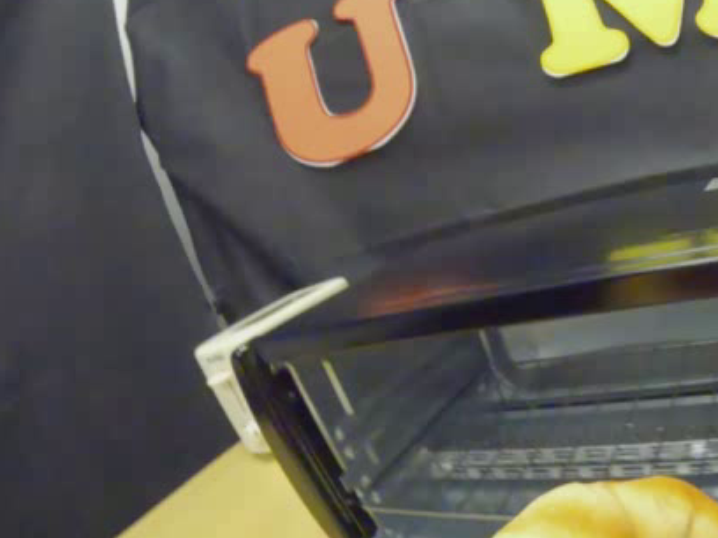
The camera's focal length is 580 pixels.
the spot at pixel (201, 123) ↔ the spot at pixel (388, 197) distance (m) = 0.467
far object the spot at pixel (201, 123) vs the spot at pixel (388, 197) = spot at pixel (201, 123)
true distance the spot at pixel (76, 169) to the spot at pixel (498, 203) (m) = 0.812
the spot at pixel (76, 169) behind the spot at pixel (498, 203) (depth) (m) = 0.264
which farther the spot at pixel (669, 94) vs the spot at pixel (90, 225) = spot at pixel (90, 225)
